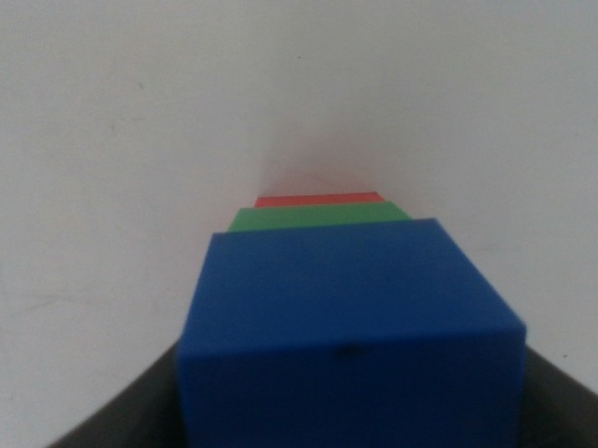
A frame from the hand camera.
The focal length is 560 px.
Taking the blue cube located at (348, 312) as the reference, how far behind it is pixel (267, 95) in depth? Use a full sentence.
Pixel (267, 95) sits deeper in the scene than the blue cube located at (348, 312), by 4.8 inches.
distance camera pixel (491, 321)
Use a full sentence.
The distance between the camera and pixel (491, 321) comes out to 3.9 inches.
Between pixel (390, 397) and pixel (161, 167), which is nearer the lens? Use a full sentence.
Measured from the camera, the closer of pixel (161, 167) and pixel (390, 397) is pixel (390, 397).
